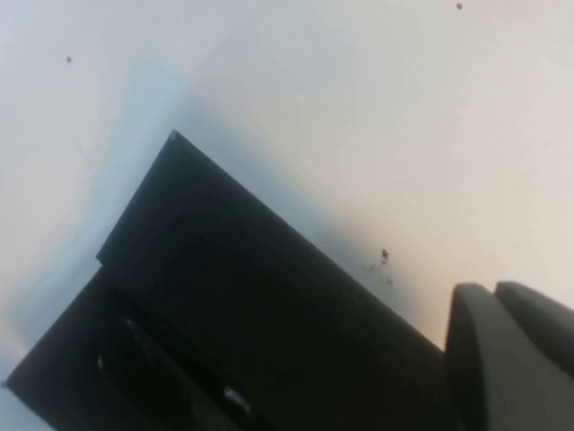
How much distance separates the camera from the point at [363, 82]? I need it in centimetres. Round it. Roughly 26 cm.
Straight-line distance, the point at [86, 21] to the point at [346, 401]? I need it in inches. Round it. Roughly 9 in.
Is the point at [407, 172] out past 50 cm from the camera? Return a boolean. False
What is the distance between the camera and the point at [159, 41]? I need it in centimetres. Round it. Roughly 27 cm.
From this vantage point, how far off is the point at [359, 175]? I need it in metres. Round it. Roughly 0.25 m.
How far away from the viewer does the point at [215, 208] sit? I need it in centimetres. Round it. Roughly 23 cm.
